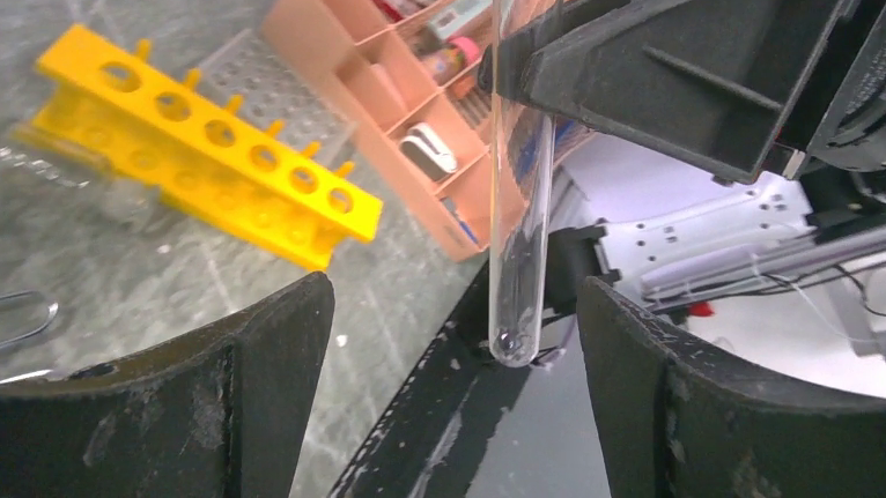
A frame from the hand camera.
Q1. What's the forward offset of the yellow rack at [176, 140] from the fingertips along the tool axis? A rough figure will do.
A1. 16 centimetres

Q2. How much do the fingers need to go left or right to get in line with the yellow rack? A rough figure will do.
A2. 19 centimetres to the left

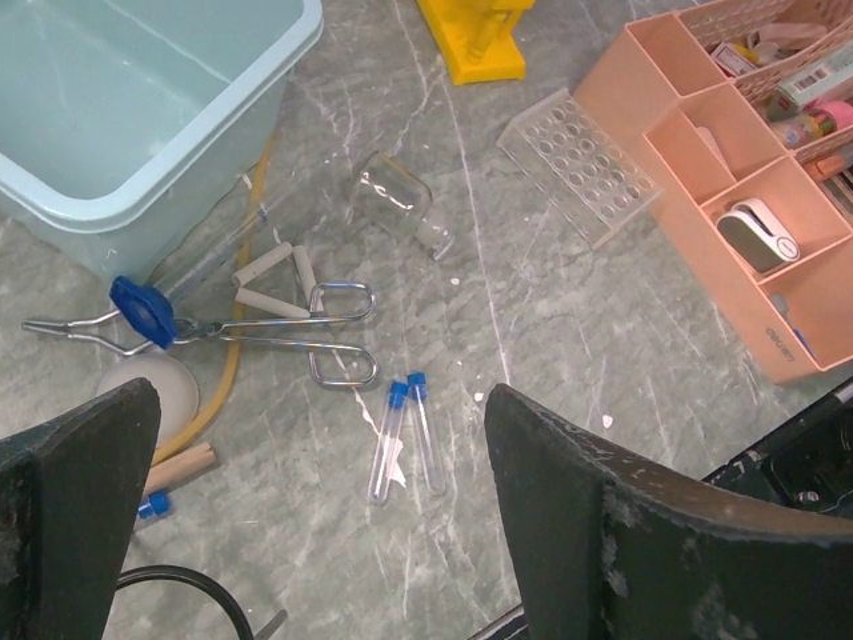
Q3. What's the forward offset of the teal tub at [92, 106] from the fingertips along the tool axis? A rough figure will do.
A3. 33 centimetres

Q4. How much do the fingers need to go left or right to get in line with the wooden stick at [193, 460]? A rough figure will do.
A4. 9 centimetres to the left

